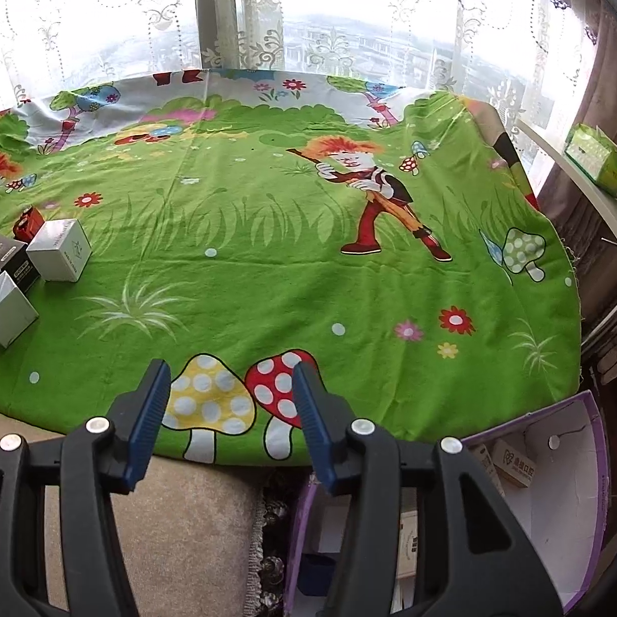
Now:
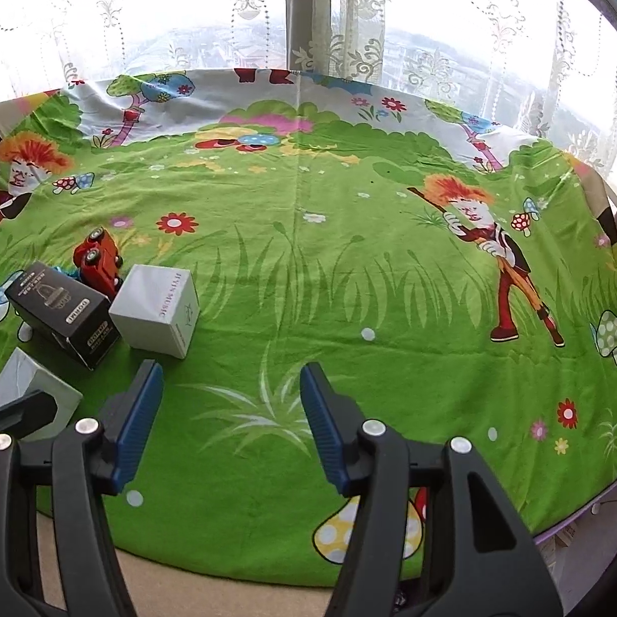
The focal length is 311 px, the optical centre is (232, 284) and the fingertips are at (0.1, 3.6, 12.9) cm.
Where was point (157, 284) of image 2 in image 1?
[56, 229]
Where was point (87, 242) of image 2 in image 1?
[22, 216]
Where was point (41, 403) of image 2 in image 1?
out of view
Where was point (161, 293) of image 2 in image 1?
[57, 233]
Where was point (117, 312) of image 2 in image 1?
[30, 249]
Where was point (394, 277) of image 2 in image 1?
[247, 213]
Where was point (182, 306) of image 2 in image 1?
[70, 241]
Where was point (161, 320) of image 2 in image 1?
[53, 248]
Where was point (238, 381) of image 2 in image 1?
[108, 291]
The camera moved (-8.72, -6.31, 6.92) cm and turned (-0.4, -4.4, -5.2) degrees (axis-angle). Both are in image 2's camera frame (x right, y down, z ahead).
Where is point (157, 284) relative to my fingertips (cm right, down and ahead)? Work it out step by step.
In image 1: (56, 229)
Lens distortion: too large to triangulate
Depth by eye ≈ 18.1 cm
Right of the camera = (x - centre x) * depth / focal length = (157 - 232) * 18.1 / 311 = -4.4 cm
Down from the camera = (y - centre y) * depth / focal length = (284 - 284) * 18.1 / 311 = 0.0 cm
Offset = (right, down, depth) - fingertips = (-4.4, 0.0, 18.1) - (0.1, 3.6, 12.9) = (-4.5, -3.6, 5.2) cm
Between the fingers? no
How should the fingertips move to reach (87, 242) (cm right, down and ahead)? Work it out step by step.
In image 1: (22, 216)
Lens distortion: too large to triangulate
Depth by eye ≈ 22.5 cm
Right of the camera ≈ -11.4 cm
Down from the camera ≈ -3.4 cm
Offset = (right, down, depth) - fingertips = (-11.4, -3.4, 22.5) - (0.1, 3.6, 12.9) = (-11.5, -7.0, 9.6) cm
Between the fingers? no
